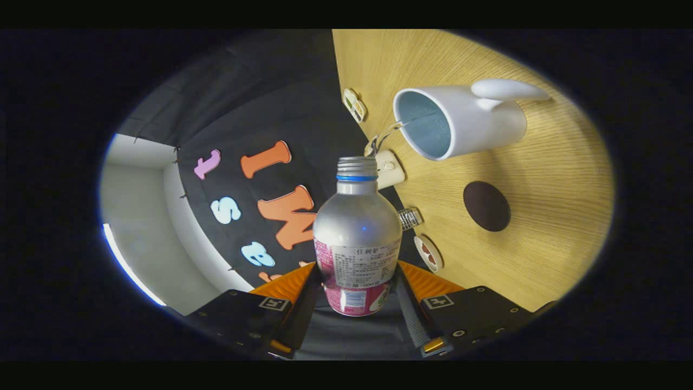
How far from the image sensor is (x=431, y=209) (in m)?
0.447

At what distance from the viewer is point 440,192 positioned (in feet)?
1.152

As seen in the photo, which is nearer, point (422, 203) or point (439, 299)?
point (439, 299)

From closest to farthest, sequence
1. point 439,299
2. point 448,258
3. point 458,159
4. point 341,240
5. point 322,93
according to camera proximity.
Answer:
point 439,299
point 341,240
point 458,159
point 448,258
point 322,93

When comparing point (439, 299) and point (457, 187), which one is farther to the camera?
point (457, 187)

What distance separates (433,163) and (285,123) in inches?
28.60

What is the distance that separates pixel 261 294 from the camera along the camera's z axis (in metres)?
0.086

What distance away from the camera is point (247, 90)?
0.592m

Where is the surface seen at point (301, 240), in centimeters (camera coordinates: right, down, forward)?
(-26.1, 23.2, 90.4)

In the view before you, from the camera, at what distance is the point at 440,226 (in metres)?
0.434

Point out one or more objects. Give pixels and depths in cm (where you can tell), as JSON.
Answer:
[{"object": "bottle", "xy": [358, 238], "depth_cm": 10.1}, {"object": "table", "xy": [541, 228]}, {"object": "white cup", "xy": [460, 122], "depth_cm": 9.1}, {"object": "dark coaster", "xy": [485, 206], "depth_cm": 21.3}, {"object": "booth wall", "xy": [260, 125], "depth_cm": 72.6}]

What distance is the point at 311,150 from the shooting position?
30.87 inches

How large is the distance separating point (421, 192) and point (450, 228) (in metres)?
0.139

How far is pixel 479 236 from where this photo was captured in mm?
259

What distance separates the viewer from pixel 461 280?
1.324 feet

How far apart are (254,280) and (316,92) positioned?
1.356 m

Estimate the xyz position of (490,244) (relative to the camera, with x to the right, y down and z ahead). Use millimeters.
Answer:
(245, 85, 231)

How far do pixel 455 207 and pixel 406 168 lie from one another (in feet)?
0.672
